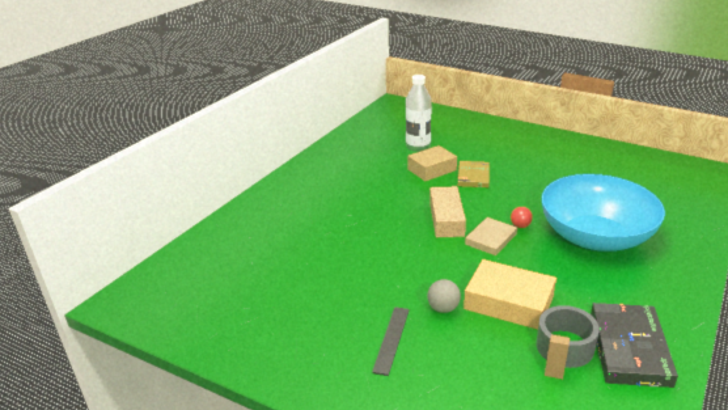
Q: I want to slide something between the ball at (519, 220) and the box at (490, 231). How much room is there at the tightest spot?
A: Roughly 0.010 m.
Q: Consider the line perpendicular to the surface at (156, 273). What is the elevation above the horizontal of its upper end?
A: Roughly 90 degrees.
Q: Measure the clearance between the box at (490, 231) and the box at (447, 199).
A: Roughly 0.014 m.
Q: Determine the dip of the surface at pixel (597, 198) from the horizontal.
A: Roughly 45 degrees.
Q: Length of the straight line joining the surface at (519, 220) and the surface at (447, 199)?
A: Roughly 0.158 m.
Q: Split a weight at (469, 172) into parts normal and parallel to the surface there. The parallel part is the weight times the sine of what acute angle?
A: Roughly 0 degrees.
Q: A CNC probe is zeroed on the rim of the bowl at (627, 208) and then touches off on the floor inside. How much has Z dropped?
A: Roughly 0.069 m.
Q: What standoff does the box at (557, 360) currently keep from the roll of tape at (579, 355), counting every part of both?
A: Roughly 0.011 m.
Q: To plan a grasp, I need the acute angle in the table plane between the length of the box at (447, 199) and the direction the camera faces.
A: Roughly 1 degree.
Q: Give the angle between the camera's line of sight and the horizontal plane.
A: Roughly 32 degrees.
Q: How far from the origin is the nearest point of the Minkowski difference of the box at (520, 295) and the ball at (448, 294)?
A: Roughly 0.008 m.
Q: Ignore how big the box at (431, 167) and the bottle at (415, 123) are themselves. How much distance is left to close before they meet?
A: Roughly 0.056 m.
